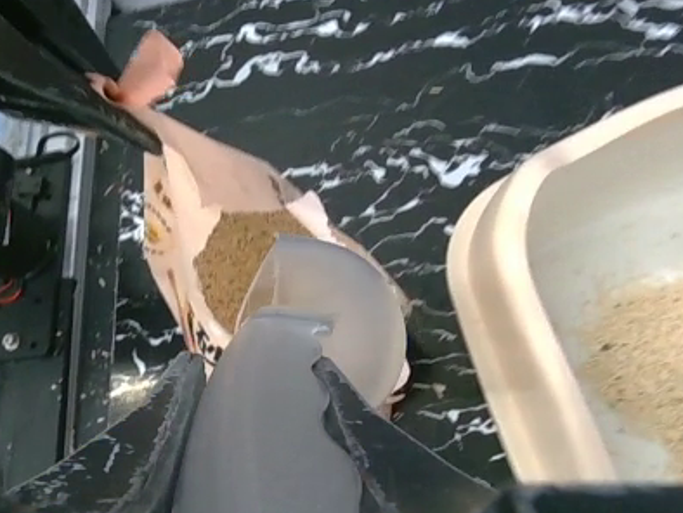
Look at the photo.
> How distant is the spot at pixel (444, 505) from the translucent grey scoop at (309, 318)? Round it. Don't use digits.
Nine centimetres
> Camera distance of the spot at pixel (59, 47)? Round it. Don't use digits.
Twenty-six centimetres
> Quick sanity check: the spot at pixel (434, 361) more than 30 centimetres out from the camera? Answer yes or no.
Yes
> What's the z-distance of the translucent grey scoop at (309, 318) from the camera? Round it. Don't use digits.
Sixteen centimetres
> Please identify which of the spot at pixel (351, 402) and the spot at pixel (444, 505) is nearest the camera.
The spot at pixel (444, 505)
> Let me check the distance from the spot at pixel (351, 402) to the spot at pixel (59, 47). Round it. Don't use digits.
Twenty-two centimetres
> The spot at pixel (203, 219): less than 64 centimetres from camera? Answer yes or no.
Yes
